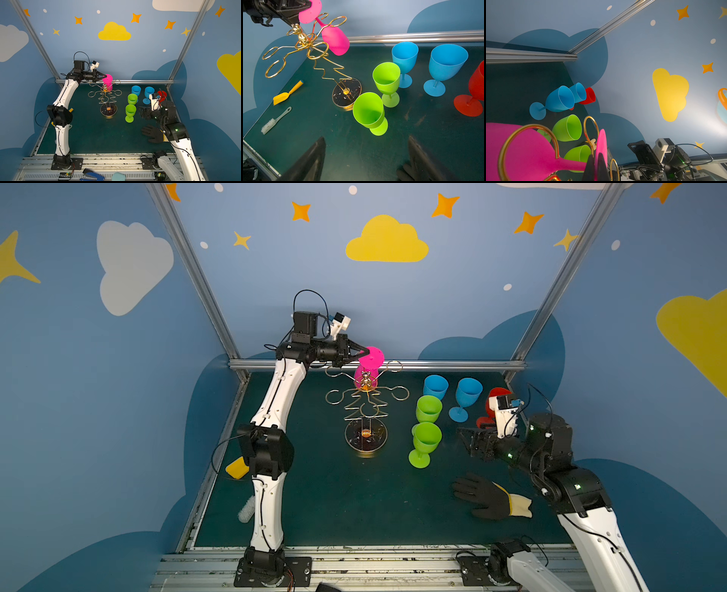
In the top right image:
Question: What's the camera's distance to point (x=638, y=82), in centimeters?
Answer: About 71.6 centimeters from the camera.

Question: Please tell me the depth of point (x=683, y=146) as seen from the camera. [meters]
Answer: It's roughly 0.783 meters from the lens.

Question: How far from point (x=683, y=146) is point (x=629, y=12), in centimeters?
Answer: Close to 90.5 centimeters.

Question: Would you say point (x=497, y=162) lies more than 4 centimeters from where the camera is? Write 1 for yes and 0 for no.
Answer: 1

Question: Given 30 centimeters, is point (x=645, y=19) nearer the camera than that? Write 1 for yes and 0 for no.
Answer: 0

